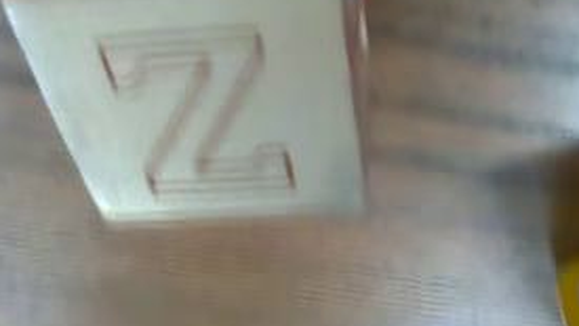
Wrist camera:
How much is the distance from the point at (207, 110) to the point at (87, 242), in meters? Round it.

Estimated: 0.07 meters.

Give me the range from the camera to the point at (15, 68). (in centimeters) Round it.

10 centimeters.

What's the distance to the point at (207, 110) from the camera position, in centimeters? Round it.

The camera is 7 centimeters from the point at (207, 110).

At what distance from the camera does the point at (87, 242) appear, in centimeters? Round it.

The depth is 13 centimeters.

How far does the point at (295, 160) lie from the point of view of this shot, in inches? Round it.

Roughly 3 inches.

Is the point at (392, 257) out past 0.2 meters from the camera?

No.

